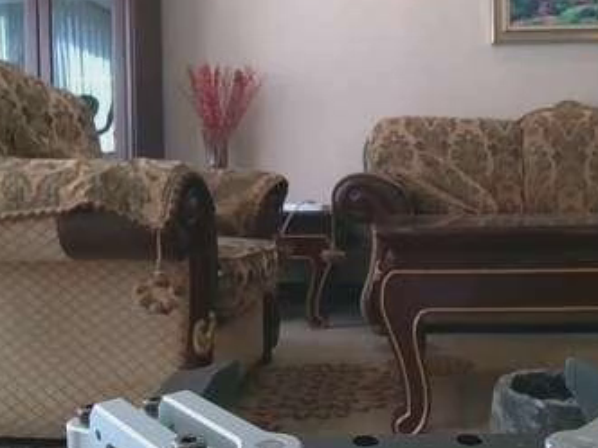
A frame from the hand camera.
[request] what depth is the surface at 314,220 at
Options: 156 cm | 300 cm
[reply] 300 cm
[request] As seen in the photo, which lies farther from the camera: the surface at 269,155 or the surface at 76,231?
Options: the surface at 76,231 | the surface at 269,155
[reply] the surface at 269,155
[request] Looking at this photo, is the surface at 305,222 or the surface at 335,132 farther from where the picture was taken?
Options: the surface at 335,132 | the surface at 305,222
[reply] the surface at 335,132
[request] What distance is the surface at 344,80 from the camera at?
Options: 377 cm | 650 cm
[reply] 377 cm
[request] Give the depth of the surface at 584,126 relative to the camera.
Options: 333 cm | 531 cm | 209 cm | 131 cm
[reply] 333 cm
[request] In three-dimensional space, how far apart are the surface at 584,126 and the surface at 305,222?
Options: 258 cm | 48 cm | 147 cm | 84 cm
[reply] 147 cm
